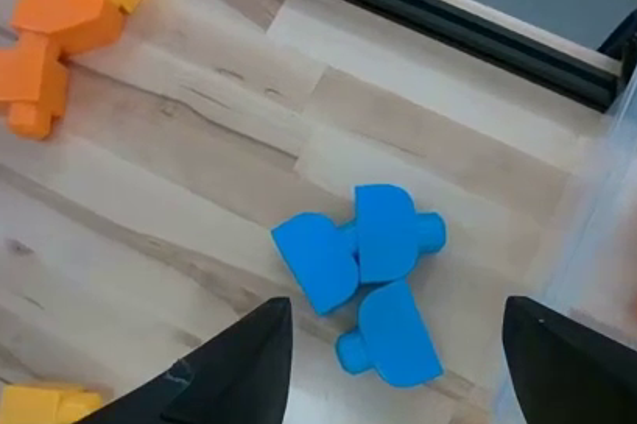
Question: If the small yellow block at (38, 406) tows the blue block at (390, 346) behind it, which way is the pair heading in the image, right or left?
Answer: left

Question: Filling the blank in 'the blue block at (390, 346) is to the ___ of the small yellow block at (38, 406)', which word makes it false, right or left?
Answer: left

